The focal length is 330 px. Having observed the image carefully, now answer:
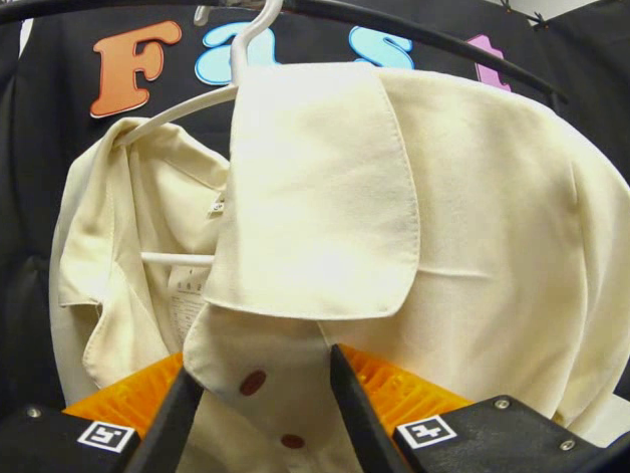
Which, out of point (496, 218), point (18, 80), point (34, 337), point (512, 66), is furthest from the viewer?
point (34, 337)

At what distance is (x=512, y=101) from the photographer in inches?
4.28

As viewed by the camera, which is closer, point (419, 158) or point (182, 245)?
point (419, 158)

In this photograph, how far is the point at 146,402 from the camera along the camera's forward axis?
0.088m

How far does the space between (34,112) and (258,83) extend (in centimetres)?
102.4

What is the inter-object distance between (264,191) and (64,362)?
229 mm

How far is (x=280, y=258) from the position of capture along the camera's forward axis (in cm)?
10.7

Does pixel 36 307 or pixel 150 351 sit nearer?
pixel 150 351

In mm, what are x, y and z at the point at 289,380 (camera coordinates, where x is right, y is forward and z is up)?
(-10, 143, -80)

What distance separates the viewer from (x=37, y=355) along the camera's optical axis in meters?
0.752

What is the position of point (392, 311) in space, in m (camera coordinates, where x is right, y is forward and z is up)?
(0.027, 0.106, -0.029)

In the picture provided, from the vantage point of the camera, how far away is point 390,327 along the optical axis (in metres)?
0.134

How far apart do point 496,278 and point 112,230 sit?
0.651 ft

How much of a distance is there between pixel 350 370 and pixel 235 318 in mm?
54

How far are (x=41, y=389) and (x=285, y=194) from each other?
135.3cm

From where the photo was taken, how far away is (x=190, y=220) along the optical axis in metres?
0.206

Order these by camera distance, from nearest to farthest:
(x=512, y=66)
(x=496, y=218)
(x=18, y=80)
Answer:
(x=496, y=218) < (x=512, y=66) < (x=18, y=80)

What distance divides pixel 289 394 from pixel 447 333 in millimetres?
84

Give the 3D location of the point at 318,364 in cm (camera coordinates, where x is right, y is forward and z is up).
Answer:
(0.4, 14.7, -7.1)

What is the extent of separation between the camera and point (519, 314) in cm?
12.4

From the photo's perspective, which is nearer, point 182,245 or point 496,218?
point 496,218

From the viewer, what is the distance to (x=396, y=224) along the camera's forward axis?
0.371ft

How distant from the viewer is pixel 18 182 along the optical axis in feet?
2.164
